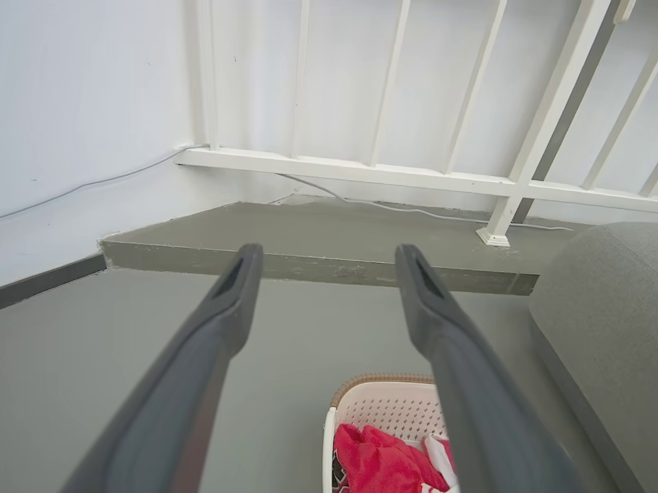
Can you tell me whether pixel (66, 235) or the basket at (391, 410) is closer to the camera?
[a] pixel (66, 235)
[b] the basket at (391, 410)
b
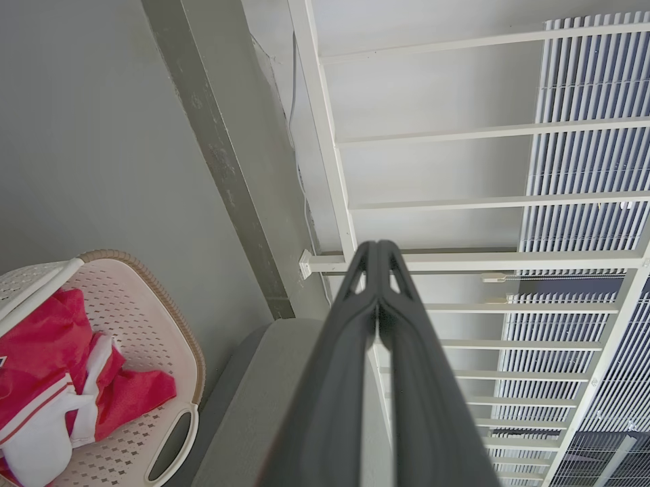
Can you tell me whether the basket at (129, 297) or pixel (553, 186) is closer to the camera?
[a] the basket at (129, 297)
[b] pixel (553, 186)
a
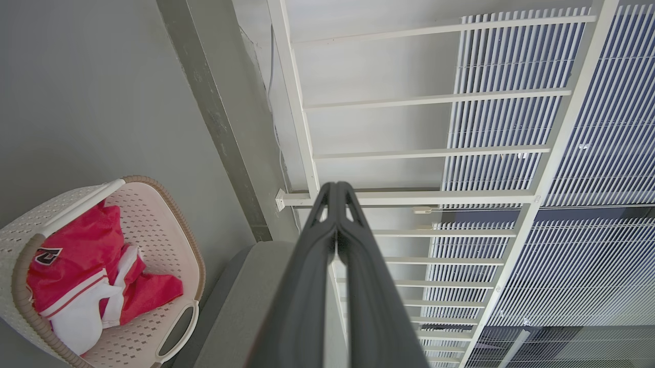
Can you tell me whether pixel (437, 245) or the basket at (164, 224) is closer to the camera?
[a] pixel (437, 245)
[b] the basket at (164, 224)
b
